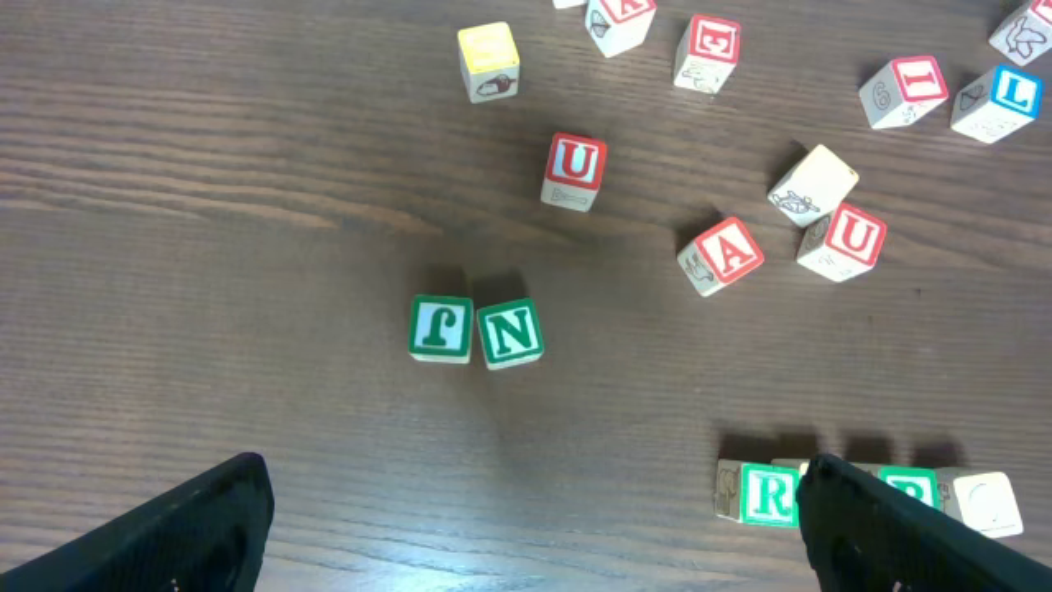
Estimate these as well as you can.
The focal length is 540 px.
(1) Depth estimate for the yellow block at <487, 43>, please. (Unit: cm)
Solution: About 30.3 centimetres.
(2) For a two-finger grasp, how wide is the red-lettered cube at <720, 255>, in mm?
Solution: About 38 millimetres.
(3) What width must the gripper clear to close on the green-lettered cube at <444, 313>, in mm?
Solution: About 29 millimetres.
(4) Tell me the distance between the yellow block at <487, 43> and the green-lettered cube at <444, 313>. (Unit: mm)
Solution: About 157 millimetres.
